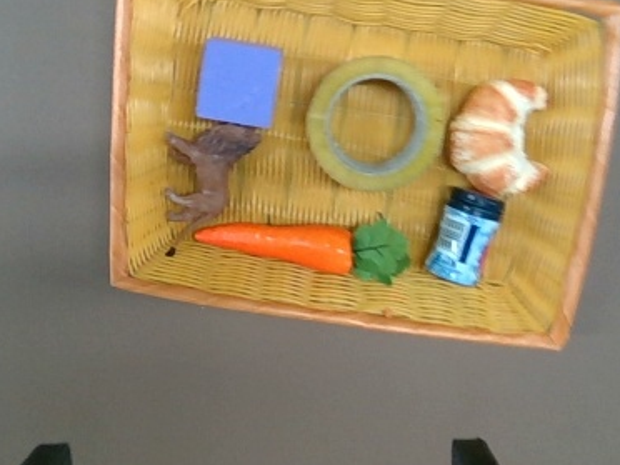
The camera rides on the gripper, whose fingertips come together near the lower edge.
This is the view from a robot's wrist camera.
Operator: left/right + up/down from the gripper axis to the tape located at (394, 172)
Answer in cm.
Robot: right: 9 centimeters, up: 5 centimeters
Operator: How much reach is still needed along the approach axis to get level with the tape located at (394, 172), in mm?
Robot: 392 millimeters
